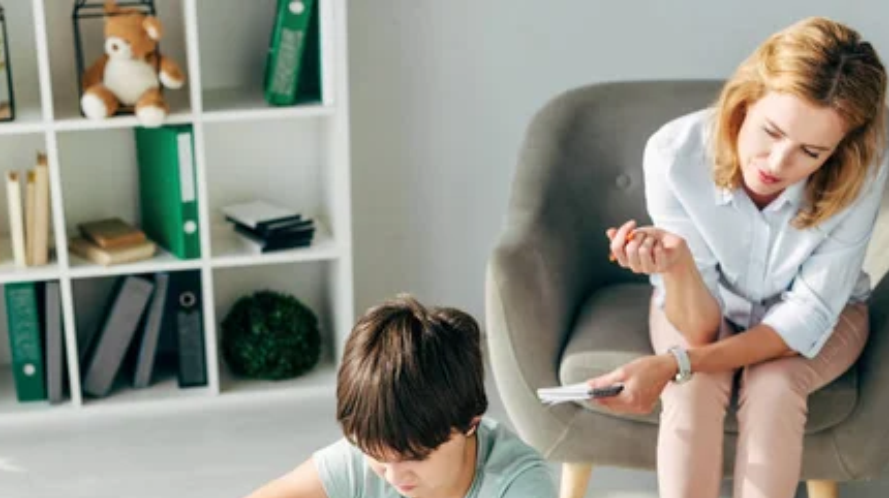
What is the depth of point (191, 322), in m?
3.23
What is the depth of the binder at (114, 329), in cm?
318.6
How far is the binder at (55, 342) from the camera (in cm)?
314.5
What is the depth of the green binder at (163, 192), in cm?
310.0
